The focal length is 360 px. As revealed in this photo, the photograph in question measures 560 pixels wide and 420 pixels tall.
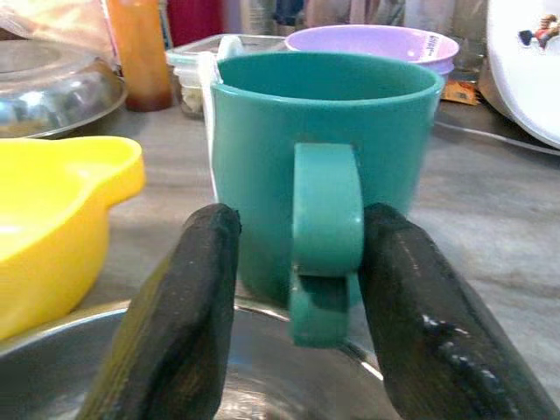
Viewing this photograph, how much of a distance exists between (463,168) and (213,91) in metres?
0.228

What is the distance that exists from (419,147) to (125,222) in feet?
0.552

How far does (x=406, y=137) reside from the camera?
0.115 meters

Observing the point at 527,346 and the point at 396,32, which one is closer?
the point at 527,346

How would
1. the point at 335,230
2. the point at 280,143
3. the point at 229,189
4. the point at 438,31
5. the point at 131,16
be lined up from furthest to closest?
the point at 438,31, the point at 131,16, the point at 229,189, the point at 280,143, the point at 335,230

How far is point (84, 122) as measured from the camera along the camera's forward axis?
0.950 ft

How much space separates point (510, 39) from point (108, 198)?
311 millimetres

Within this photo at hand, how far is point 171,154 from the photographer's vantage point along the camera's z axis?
0.962 feet

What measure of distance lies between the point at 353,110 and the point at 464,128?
297 mm

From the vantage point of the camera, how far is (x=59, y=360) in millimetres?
112

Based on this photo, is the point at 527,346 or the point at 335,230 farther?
the point at 527,346

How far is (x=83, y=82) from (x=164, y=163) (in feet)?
0.336

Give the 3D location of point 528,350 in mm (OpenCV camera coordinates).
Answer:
(99, 58, 141)

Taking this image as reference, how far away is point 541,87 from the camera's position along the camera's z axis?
266mm

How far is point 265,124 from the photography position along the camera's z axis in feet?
0.342

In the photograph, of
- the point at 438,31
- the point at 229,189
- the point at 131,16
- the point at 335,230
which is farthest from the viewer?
the point at 438,31

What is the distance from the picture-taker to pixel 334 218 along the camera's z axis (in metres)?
0.076

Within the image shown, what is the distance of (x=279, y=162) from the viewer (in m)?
0.109

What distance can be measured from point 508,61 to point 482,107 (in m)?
0.131

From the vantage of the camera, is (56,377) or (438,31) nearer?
(56,377)

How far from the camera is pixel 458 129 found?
33.7 cm

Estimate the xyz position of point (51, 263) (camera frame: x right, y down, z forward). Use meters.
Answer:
(-0.071, 0.018, 0.111)

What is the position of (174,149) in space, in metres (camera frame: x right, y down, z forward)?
(-0.089, -0.047, 0.303)
